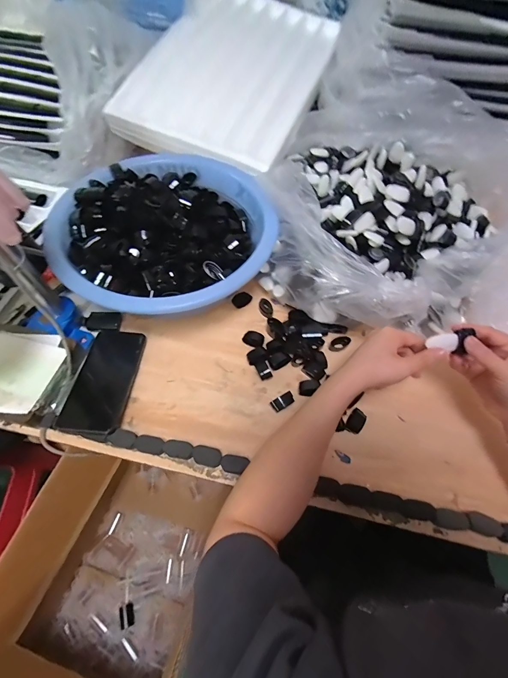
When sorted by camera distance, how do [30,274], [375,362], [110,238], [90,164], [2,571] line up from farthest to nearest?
[2,571] → [90,164] → [110,238] → [30,274] → [375,362]

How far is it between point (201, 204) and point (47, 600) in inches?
42.58

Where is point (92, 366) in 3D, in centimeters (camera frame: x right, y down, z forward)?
(-28.8, 4.9, 54.8)

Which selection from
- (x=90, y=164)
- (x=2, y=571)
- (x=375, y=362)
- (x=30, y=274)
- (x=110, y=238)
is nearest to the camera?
(x=375, y=362)

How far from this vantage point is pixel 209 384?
1.489 feet

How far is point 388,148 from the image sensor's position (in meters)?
0.547

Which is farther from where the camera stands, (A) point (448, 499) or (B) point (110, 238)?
(B) point (110, 238)

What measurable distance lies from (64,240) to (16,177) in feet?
0.916

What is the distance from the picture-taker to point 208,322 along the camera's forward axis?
504mm

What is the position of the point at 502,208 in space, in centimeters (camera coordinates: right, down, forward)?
(42.9, -22.4, 53.0)

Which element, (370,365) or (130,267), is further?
(130,267)

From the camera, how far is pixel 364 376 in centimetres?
36.3

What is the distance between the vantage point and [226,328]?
50.6cm

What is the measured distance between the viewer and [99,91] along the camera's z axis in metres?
0.543

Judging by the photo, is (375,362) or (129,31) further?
(129,31)

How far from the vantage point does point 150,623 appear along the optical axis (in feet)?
2.688

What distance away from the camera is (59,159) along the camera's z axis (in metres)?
0.555

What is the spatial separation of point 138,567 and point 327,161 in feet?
3.711

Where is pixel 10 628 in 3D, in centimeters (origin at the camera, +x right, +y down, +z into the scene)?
(-48.0, 57.1, 60.6)

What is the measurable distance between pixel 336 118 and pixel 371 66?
90mm

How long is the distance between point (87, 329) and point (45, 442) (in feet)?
0.563

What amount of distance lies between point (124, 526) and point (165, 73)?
121.0cm

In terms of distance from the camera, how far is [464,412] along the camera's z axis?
45.3cm
